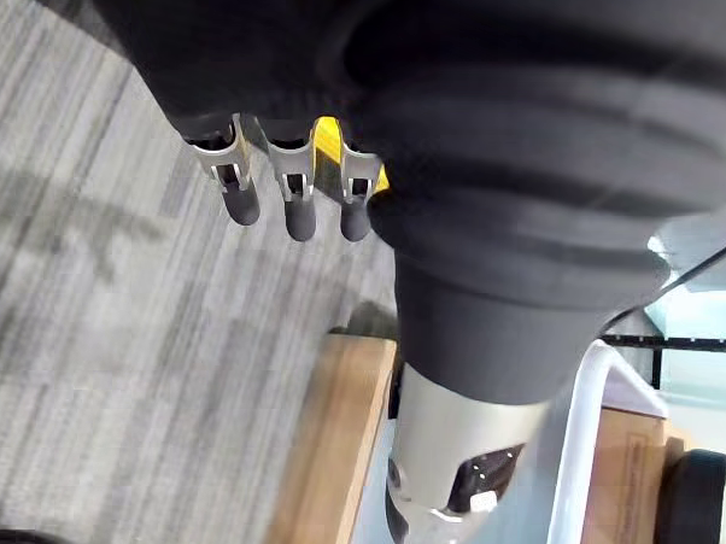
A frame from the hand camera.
### When you look at this photo, can you tell me which of the two, the spot at pixel (426, 345) or the spot at pixel (561, 202), is positioned farther away from the camera that took it?
The spot at pixel (426, 345)

### depth from camera for the spot at pixel (56, 111)
[centimetres]
~49.2 centimetres

### What's the depth to the spot at pixel (105, 530)? [centimetres]
~49.3 centimetres

### Give the depth of the spot at pixel (284, 91) relative to the camera. [centimetres]
~7.6 centimetres

### Tell me the distance between the camera and the spot at pixel (68, 327). [centimetres]
~48.7 centimetres

### Please tell me the depth of the spot at pixel (397, 197) as seen from the camera. [centimetres]
~6.8 centimetres

